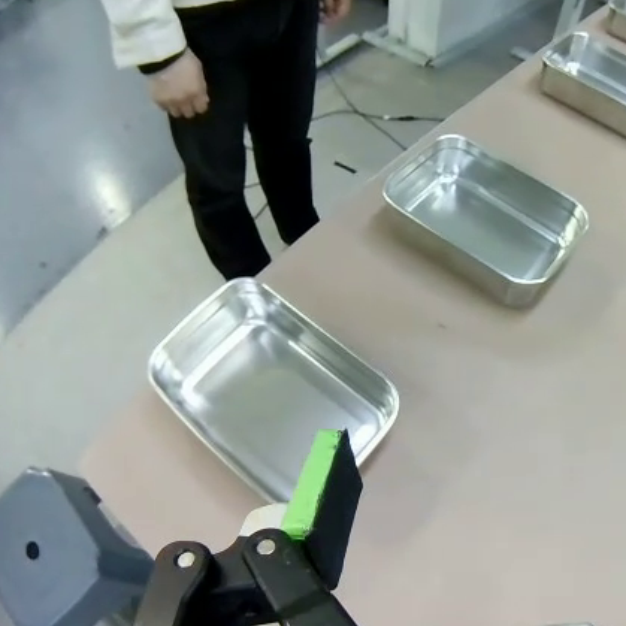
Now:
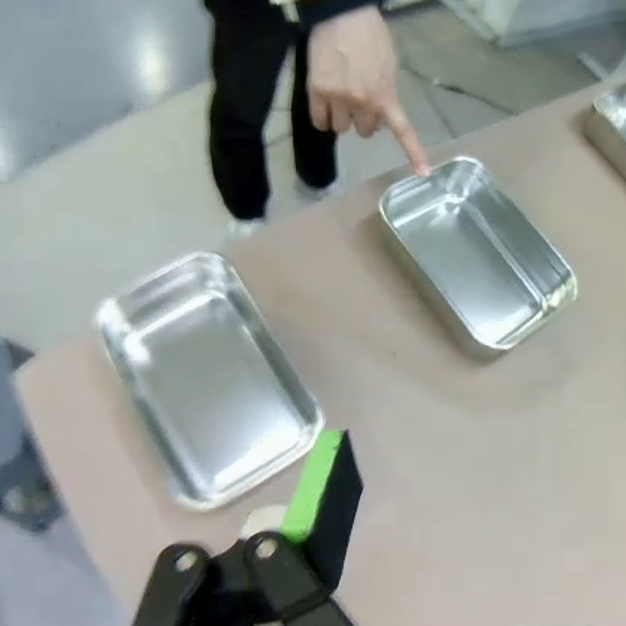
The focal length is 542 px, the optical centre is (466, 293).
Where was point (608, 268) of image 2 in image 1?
[608, 197]
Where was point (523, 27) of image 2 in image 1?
[451, 42]
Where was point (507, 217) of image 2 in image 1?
[502, 175]
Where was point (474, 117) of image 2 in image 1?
hidden
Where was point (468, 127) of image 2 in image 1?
hidden
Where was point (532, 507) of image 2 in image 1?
[618, 426]
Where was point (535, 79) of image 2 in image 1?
[479, 86]
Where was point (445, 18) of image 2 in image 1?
[376, 56]
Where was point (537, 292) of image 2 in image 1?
[551, 234]
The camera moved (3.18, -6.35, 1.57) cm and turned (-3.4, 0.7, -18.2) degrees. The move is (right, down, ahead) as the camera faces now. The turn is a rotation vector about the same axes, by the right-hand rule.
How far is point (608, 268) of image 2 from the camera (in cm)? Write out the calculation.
In image 1: (608, 197)
Lens distortion: small
Without the rotation = (608, 197) rotated by (3.4, -0.7, 18.2) degrees = (630, 213)
Disparity in y = 213 − 268 = -55 px
Pixels from centre = 213 − 293 = -80 px
Depth = (focal length × move down − pixels from centre × move ahead) / disparity = (542 × (-6.35) − (-80) × 1.57) / (-55) = (-3441.7 − (-125.6)) / (-55) = -3316.1 / (-55) = 60.3 cm
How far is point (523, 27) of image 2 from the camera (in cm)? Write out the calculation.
In image 1: (451, 42)
Lens distortion: too large to triangulate
Depth by eye ≈ 215.1 cm
